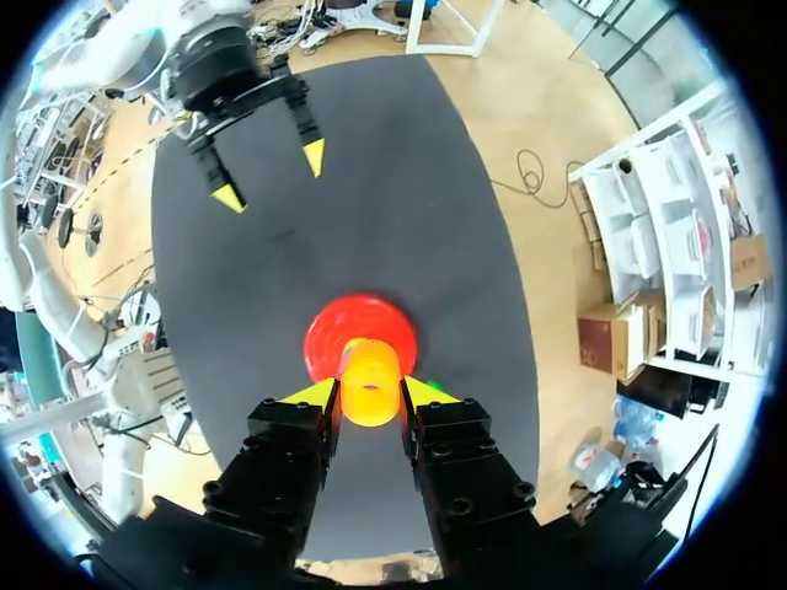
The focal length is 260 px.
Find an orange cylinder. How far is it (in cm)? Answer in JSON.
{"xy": [370, 375], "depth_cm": 11.0}
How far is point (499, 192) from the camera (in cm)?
112.1
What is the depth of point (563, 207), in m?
1.127
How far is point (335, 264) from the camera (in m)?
0.399
